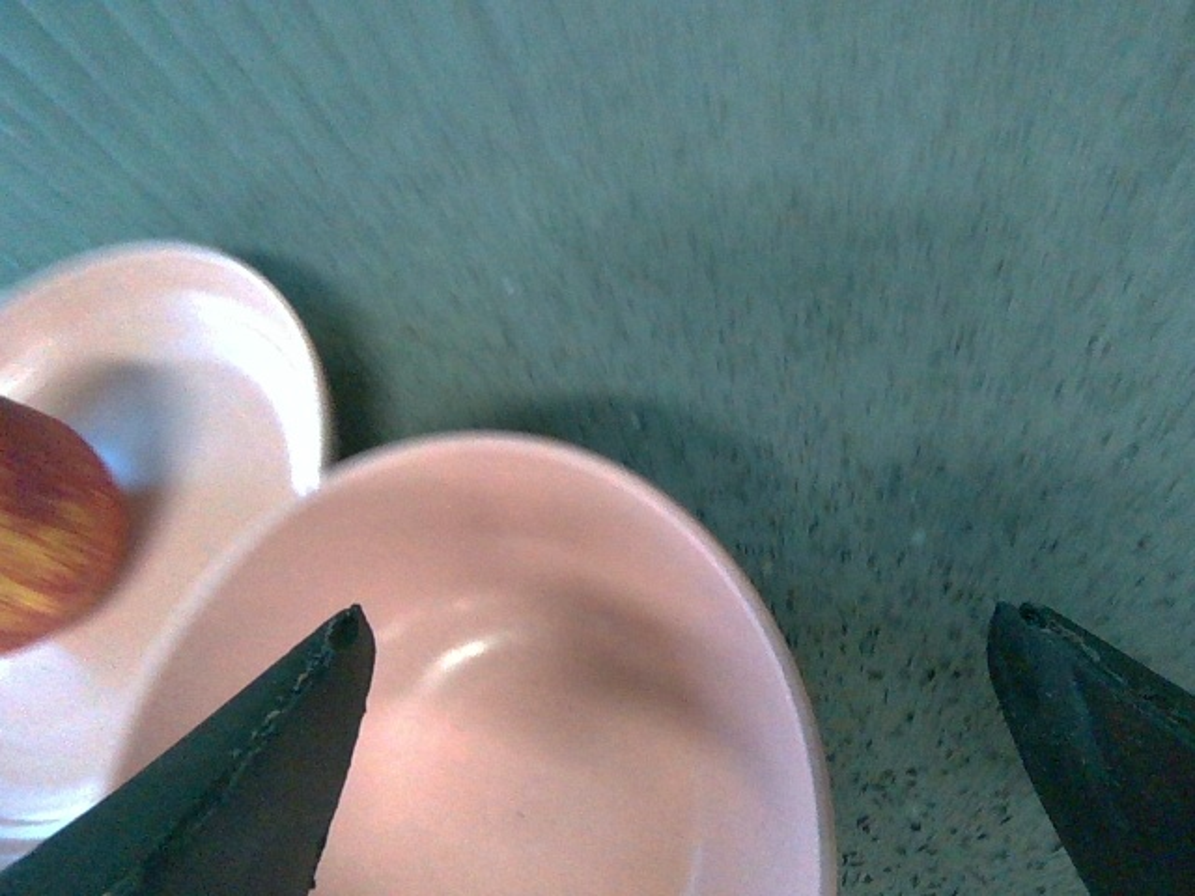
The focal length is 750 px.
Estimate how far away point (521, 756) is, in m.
0.177
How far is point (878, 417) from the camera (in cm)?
18.2
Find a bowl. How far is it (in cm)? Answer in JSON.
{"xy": [618, 616], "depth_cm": 17.3}
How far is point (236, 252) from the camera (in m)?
0.281
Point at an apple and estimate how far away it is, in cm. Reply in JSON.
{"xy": [47, 532], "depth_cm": 19.9}
